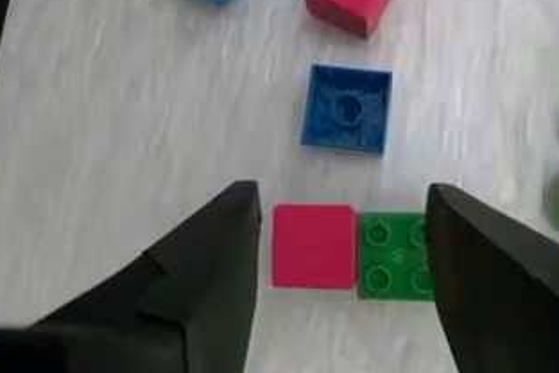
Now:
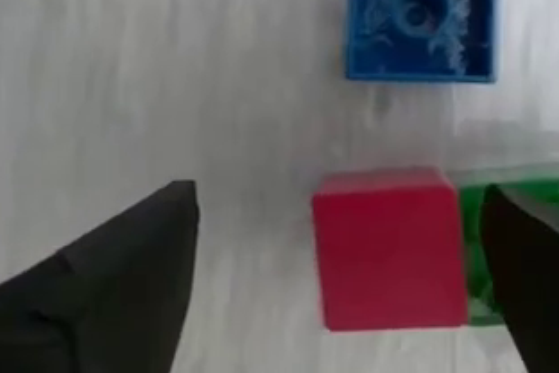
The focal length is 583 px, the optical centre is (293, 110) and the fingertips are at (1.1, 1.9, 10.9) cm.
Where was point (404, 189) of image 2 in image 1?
[323, 205]
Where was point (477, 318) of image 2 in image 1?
[363, 294]
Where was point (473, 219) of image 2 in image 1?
[365, 233]
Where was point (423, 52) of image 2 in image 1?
[347, 135]
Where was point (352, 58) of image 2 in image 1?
[305, 133]
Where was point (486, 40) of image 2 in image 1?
[383, 131]
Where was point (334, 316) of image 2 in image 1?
[277, 278]
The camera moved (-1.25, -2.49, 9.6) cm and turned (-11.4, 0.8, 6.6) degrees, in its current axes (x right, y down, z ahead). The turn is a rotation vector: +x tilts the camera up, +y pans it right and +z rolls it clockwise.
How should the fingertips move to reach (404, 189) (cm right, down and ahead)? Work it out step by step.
Same point in image 1: (323, 205)
Lens distortion: small
With the camera's turn undone = (323, 205) rotated by (11.4, -0.8, -6.6) degrees = (318, 85)
Shift in y = 85 - 189 = -104 px
Pixels from centre = 85 - 110 = -25 px
Depth = (focal length * move down - pixels from centre * move ahead) / shift = (583 * (-2.49) - (-25) * 9.6) / (-104) = (-1451.67 - (-240)) / (-104) = -1211.67 / (-104) = 11.7 cm
Right of the camera = (x - centre x) * depth / focal length = (404 - 293) * 11.7 / 583 = 2.2 cm
Down from the camera = (y - centre y) * depth / focal length = (189 - 110) * 11.7 / 583 = 1.6 cm
Offset = (right, down, depth) - fingertips = (2.2, 1.6, 11.7) - (1.1, 1.9, 10.9) = (1.1, -0.3, 0.8) cm
Between the fingers? maybe
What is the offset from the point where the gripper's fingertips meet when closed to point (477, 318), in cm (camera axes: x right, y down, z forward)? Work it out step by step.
Same point in image 1: (363, 294)
Lens distortion: small
With the camera's turn undone = (363, 294) rotated by (11.4, -0.8, -6.6) degrees = (365, 164)
Shift in y = 164 - 318 = -154 px
Pixels from centre = 164 - 110 = 54 px
Depth = (focal length * move down - pixels from centre * move ahead) / shift = (583 * (-2.49) - 54 * 9.6) / (-154) = (-1451.67 - 518.4) / (-154) = -1970.07 / (-154) = 12.8 cm
Right of the camera = (x - centre x) * depth / focal length = (477 - 293) * 12.8 / 583 = 4.0 cm
Down from the camera = (y - centre y) * depth / focal length = (318 - 110) * 12.8 / 583 = 4.6 cm
Offset = (right, down, depth) - fingertips = (4.0, 4.6, 12.8) - (1.1, 1.9, 10.9) = (2.9, 2.7, 1.9) cm
Between the fingers? no
